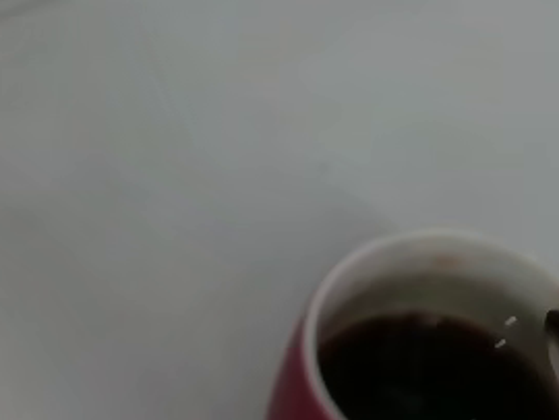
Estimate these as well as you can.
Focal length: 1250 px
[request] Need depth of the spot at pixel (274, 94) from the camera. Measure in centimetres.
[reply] 48.0 centimetres or so.
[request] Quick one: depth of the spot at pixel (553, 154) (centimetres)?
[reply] Depth: 47.3 centimetres.
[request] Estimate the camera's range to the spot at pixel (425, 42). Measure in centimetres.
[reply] About 50.4 centimetres from the camera.
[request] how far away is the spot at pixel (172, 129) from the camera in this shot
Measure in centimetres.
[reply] Somewhere near 46.6 centimetres.
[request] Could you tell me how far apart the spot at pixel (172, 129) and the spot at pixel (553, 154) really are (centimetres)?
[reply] Just about 14.4 centimetres.
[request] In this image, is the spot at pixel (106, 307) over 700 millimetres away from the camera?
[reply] No
